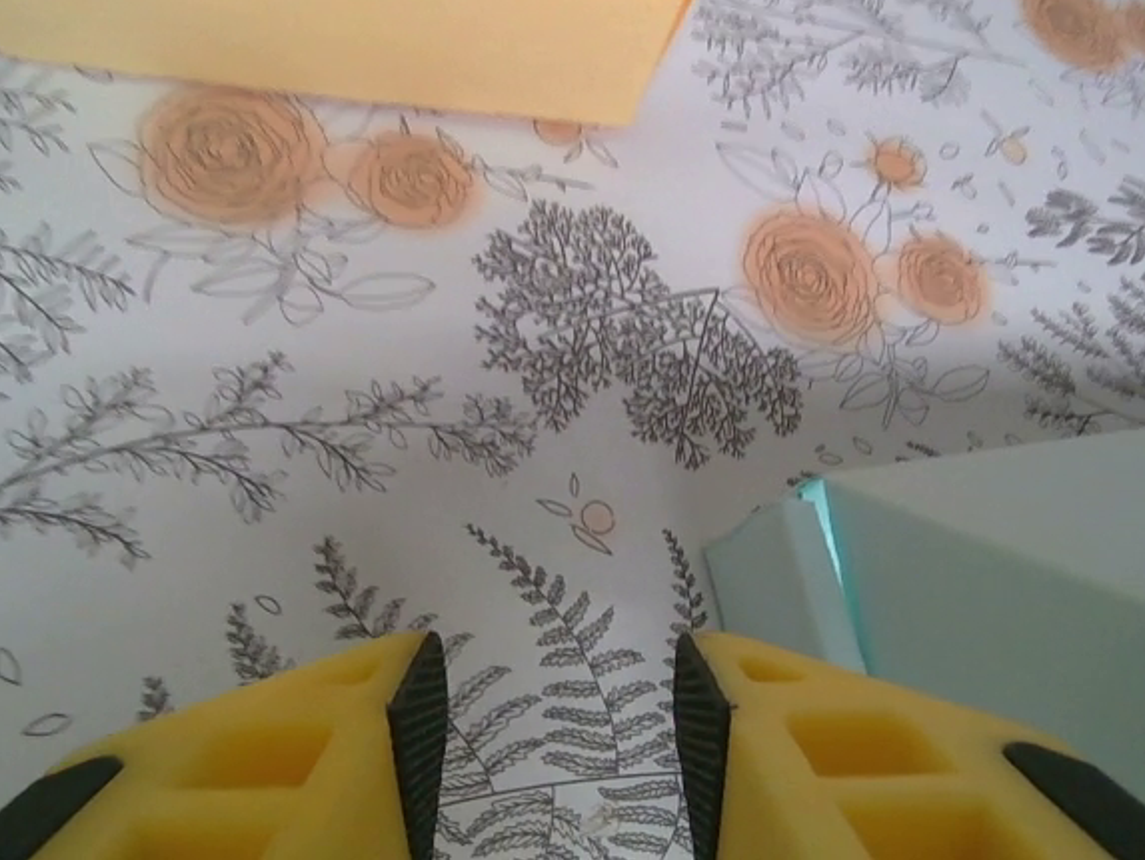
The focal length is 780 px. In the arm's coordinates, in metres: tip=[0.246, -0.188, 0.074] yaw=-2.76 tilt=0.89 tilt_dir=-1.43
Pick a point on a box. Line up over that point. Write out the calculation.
Box: at (532, 11)
Going straight down, the gripper lands at: (468, 684)
Gap right in the image ≈ 0.002 m
Gap up in the image ≈ 0.135 m
Image right, in the arm's axes = (cos(yaw), sin(yaw)) = (cos(-2.76), sin(-2.76)) = (-0.928, -0.372)
Image up, in the arm's axes = (-sin(yaw), cos(yaw)) = (0.372, -0.928)
Move = gap right * image right + gap up * image up = 0.002 * (-0.928, -0.372) + 0.135 * (0.372, -0.928) = (0.048, -0.126) m
Goal = tip + move = (0.246, -0.188) + (0.048, -0.126) = (0.294, -0.314) m
Length of the move = sqrt(0.048^2 + (-0.126)^2) = 0.135 m
Lined up before the move (within 0.02 m)? 0.135 >= 0.02, so no
